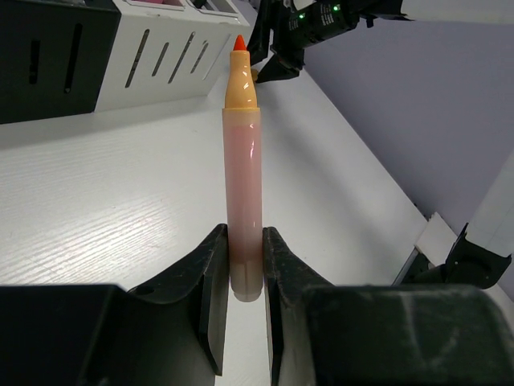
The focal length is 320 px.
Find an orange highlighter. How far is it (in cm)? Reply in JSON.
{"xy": [242, 112], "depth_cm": 11.0}
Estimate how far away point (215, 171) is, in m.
0.410
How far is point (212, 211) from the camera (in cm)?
37.2
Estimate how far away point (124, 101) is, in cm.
37.1
